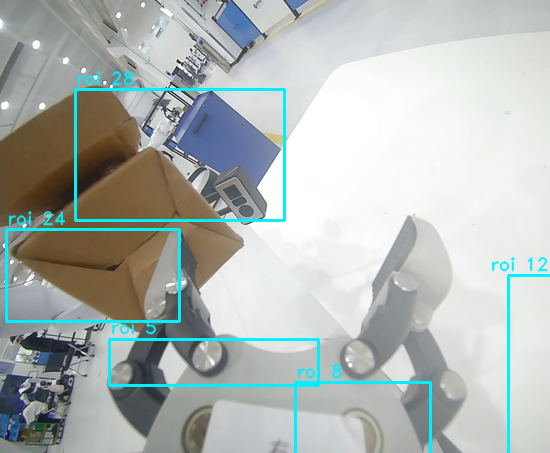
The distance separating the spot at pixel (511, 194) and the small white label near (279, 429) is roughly 37.3 cm.
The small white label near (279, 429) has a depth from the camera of 4.3 cm.
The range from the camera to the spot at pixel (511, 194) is 25.5 cm.
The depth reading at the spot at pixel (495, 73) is 32.8 cm.
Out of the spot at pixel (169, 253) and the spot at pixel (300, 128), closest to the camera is the spot at pixel (169, 253).
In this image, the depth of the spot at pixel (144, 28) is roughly 468.0 cm.
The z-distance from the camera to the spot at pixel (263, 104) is 296.3 cm.
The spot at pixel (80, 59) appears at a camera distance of 436.9 cm.
